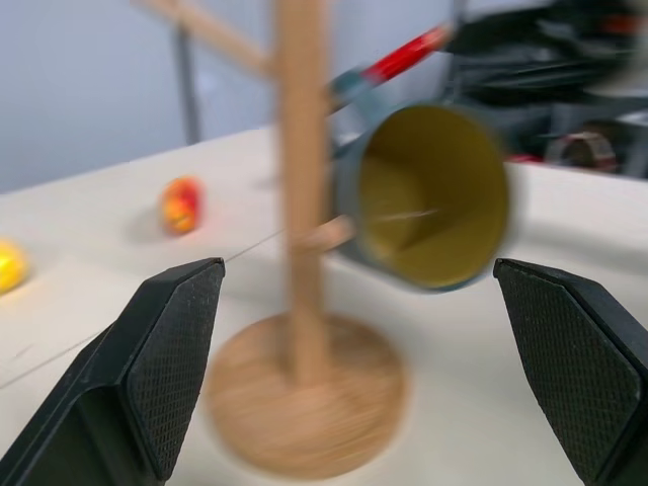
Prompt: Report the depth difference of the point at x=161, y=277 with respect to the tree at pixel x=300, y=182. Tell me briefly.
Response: -104 mm.

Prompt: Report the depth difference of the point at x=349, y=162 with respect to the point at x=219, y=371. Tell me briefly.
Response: -74 mm.

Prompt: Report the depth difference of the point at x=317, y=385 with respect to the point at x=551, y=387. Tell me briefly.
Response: 161 mm.

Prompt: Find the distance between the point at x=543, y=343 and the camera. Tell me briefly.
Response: 80 mm from the camera.

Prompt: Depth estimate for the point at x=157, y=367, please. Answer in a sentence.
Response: It's 65 mm away.

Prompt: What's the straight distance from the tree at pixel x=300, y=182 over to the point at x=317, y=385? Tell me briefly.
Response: ~125 mm

